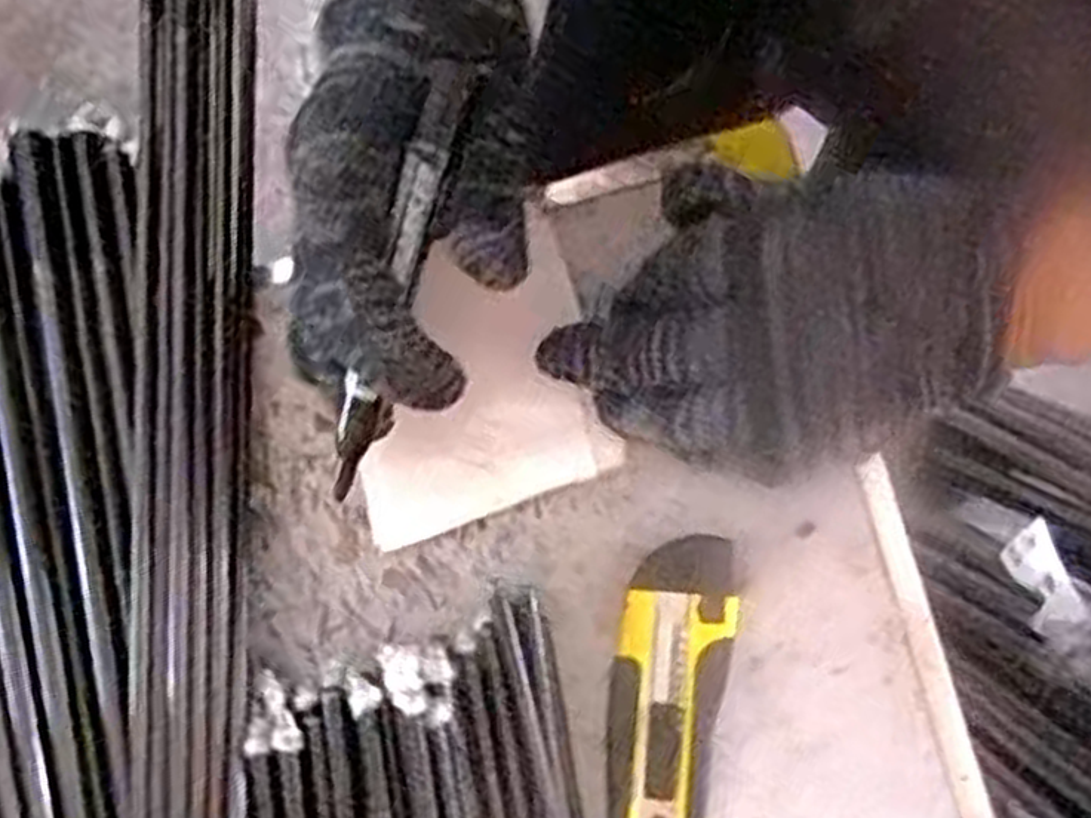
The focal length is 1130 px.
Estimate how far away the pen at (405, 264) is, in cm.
33.7
